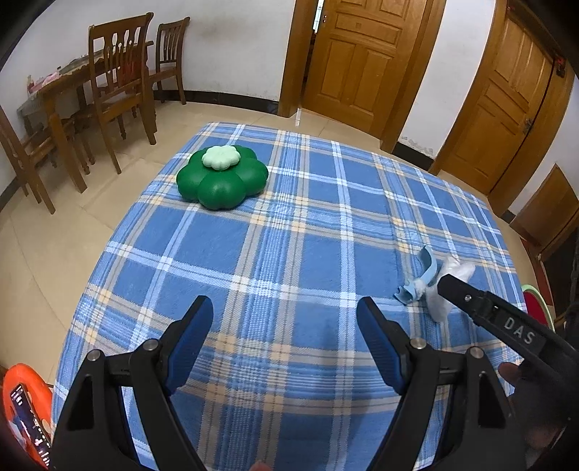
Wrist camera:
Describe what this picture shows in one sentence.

A black robotic gripper reaches over a checked cloth with a lobed green object and a small pale item on it, in a tiled room with wooden furniture.

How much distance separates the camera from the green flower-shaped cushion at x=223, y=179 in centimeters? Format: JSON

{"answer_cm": 19.7}

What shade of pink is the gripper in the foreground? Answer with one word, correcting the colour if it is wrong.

Black

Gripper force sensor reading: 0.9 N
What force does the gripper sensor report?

0.9 N

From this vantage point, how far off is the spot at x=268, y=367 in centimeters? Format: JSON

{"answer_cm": 13.2}

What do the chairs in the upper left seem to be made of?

Brown wood

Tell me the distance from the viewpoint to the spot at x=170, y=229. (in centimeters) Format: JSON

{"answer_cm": 18.6}

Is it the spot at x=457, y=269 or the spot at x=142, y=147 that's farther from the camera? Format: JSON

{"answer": "spot at x=142, y=147"}

